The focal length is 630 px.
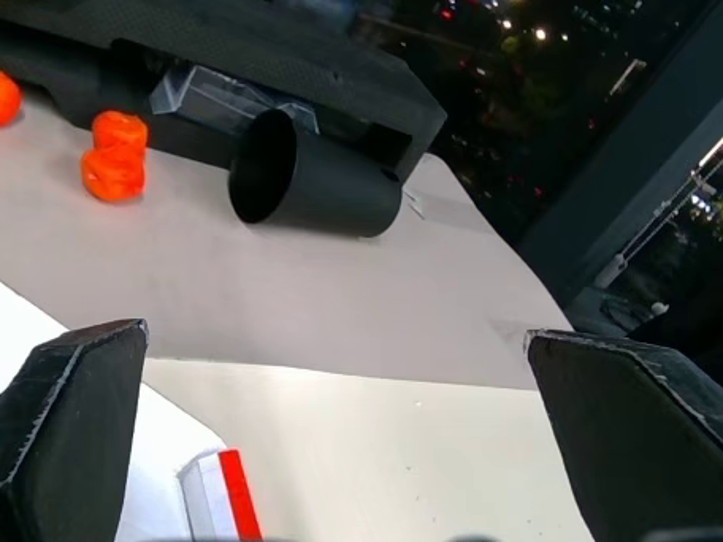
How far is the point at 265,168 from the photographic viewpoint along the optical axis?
0.431m

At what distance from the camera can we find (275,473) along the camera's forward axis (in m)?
0.255

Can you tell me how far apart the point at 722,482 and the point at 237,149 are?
1.325ft

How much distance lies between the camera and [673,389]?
73 mm

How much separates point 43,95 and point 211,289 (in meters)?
0.200

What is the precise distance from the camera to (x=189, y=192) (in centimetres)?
42.3

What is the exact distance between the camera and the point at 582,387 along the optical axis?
90 millimetres

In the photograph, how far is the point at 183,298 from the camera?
32.6 centimetres

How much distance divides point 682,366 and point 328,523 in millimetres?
202

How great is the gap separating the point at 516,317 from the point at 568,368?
45.2cm

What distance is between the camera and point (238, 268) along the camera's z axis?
38.2cm

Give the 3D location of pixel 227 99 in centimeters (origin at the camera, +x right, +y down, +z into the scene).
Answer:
(-8.8, -11.2, 41.1)

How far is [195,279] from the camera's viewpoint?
13.74 inches

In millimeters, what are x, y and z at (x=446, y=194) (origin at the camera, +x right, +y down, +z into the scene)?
(91, -83, 705)

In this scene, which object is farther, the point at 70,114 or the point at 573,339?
the point at 70,114

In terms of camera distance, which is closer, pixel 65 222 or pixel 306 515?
pixel 306 515

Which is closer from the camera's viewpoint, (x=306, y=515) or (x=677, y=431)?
(x=677, y=431)

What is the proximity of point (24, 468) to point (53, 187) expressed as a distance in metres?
0.329

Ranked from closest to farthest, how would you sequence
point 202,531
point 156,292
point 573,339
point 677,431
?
1. point 677,431
2. point 573,339
3. point 202,531
4. point 156,292

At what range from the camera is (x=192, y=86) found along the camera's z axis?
0.393 metres

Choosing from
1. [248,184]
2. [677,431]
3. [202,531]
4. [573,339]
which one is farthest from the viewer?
[248,184]

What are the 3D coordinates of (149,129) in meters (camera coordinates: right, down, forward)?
(-0.140, -0.094, 0.409)
